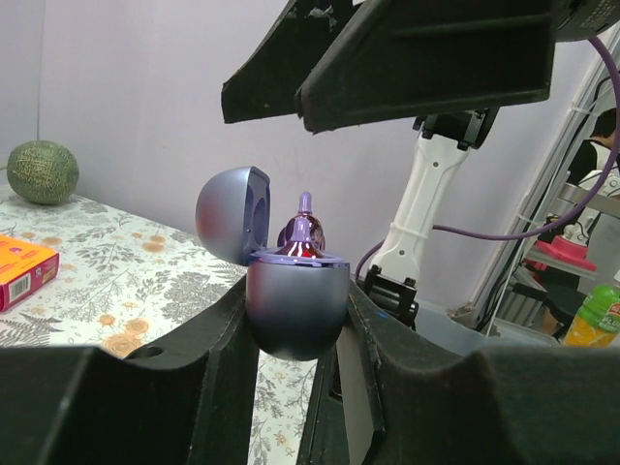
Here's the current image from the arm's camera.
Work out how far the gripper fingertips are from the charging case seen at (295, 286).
61 millimetres
